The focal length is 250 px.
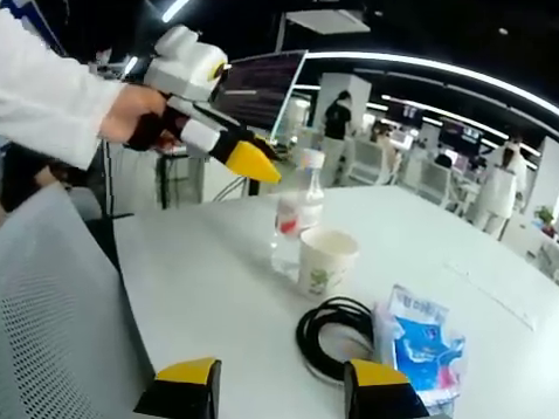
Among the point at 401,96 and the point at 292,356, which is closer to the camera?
the point at 292,356

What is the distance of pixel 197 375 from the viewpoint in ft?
0.26

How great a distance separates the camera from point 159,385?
67 millimetres

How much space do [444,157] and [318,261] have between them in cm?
266.0

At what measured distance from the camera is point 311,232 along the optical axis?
1.053ft

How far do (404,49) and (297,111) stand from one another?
8.488ft

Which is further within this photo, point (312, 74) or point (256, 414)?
point (312, 74)

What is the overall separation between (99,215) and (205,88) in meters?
1.08

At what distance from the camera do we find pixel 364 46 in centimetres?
346.3

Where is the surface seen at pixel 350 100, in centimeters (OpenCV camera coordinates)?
(103.0, -164.5, 331.0)

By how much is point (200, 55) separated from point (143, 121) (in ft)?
0.29

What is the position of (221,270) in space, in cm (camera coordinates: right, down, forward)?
(-8.3, 8.6, 33.8)

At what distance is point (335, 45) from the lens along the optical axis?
12.475 feet

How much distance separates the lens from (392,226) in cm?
61.5

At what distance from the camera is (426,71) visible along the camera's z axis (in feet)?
12.69

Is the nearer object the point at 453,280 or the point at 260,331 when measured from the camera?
the point at 260,331

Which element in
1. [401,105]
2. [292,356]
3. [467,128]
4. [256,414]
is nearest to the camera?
[256,414]

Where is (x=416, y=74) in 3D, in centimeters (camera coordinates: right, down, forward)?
(285.2, -297.4, 408.0)

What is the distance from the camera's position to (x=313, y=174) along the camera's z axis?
1.020ft

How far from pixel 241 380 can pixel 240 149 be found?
214 millimetres

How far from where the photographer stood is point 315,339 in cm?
23.6

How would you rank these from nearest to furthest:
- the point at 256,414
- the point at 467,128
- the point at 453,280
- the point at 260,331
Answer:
the point at 256,414, the point at 260,331, the point at 453,280, the point at 467,128

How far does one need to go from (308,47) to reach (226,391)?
5328 millimetres
